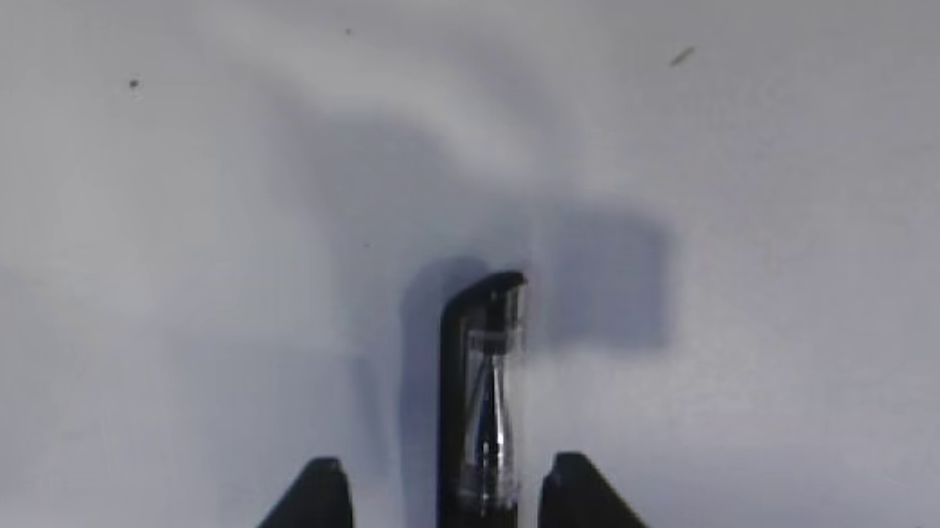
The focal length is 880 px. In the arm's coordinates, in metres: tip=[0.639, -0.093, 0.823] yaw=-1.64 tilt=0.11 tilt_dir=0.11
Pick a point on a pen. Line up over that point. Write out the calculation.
Pen: pixel (478, 484)
Going straight down, the gripper lands at: (441, 413)
Gap right in the image ≈ 0.006 m
Gap up in the image ≈ -0.012 m
Image right, in the arm's axes = (cos(yaw), sin(yaw)) = (cos(-1.64), sin(-1.64)) = (-0.069, -0.998)
Image up, in the arm's axes = (-sin(yaw), cos(yaw)) = (0.998, -0.069)
Move = gap right × image right + gap up × image up = 0.006 × (-0.069, -0.998) + (-0.012) × (0.998, -0.069) = (-0.012, -0.005) m
Target = tip + move = (0.639, -0.093) + (-0.012, -0.005) = (0.627, -0.098) m
Length of the move = √((-0.012)² + (-0.005)²) = 0.013 m
Already lined up (within 0.02 m)? 0.013 < 0.02, so yes
